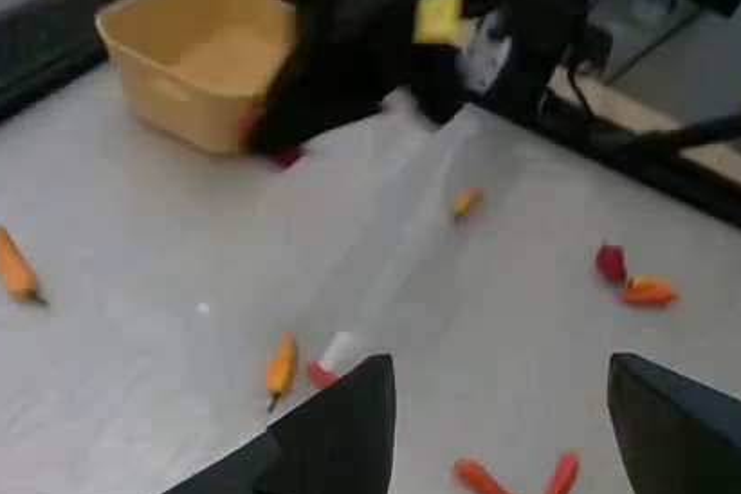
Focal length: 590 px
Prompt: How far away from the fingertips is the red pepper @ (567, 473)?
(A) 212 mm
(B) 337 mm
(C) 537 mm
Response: B

